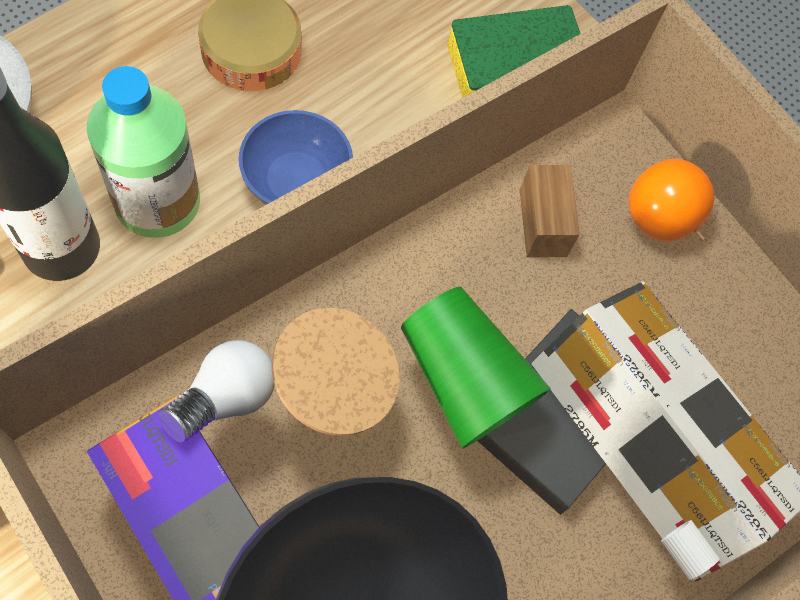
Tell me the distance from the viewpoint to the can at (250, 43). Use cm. 83.7
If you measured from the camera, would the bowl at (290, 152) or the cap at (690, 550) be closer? cap
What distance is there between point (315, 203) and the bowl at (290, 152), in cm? 15.0
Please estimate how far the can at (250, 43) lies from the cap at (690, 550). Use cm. 51.7
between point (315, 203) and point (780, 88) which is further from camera point (780, 88)
